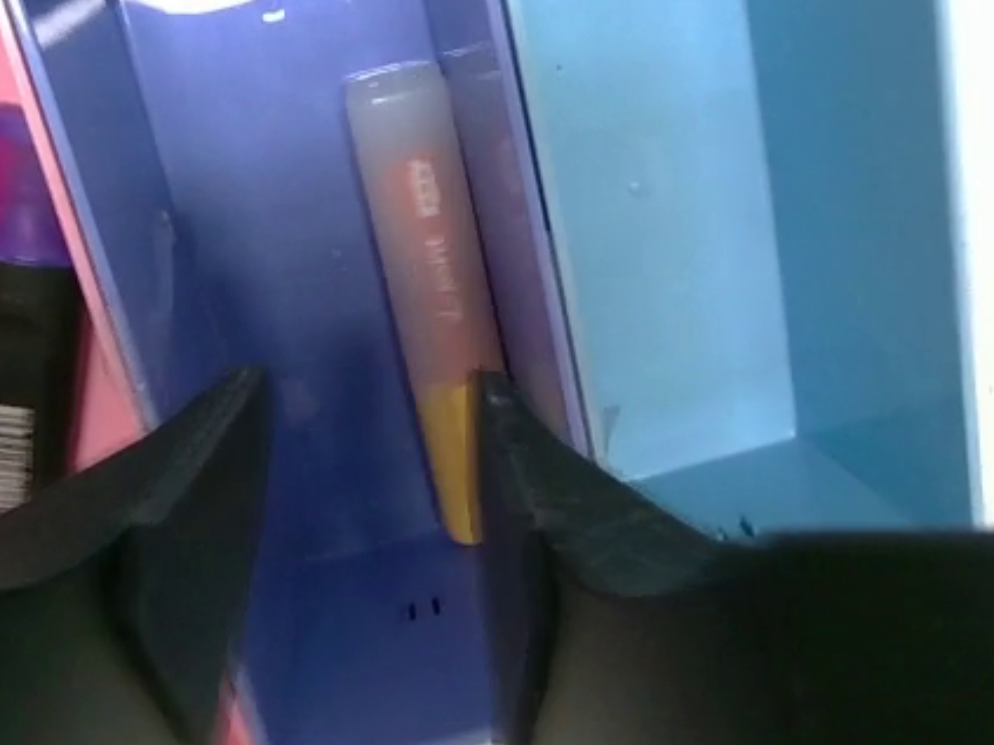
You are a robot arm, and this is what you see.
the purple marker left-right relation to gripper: left
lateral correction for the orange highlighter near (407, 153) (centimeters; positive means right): 0.7
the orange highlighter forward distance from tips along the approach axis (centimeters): 7.1
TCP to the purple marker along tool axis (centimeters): 4.4
